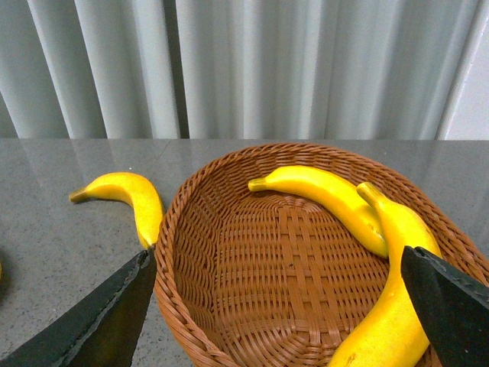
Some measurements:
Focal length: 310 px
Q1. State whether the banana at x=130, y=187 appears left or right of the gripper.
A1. left

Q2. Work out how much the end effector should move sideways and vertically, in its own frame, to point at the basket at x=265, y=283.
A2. 1.0 cm right, 14.6 cm down

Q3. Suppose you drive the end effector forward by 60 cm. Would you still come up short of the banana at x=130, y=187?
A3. no

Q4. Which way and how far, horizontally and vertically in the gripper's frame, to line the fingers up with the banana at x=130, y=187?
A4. 15.6 cm left, 12.6 cm down

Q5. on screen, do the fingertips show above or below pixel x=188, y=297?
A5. above

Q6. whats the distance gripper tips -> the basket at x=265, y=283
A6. ~19.0 cm

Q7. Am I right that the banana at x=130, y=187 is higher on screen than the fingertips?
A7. yes

